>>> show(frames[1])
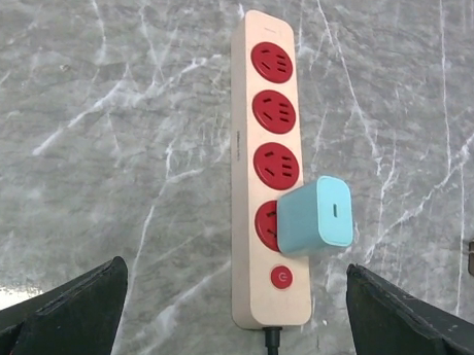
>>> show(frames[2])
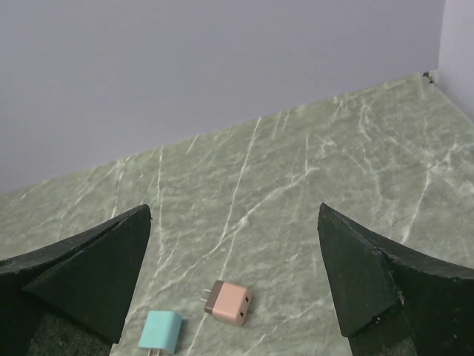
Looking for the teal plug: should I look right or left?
left
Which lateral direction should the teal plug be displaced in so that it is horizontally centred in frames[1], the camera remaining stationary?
left
